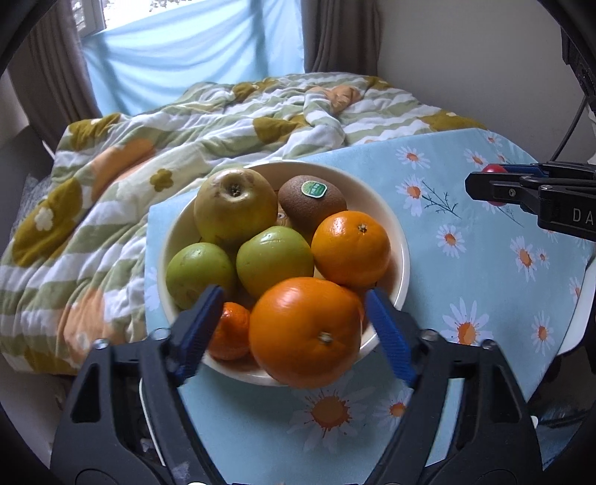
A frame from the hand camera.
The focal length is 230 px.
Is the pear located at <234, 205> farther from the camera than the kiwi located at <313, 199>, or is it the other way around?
The kiwi.

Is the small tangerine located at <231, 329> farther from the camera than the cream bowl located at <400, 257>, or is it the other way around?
The cream bowl.

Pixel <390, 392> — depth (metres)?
0.127 metres.

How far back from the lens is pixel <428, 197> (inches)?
9.5 inches.

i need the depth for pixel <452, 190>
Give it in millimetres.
247 millimetres.

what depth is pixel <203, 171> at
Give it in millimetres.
566 millimetres.

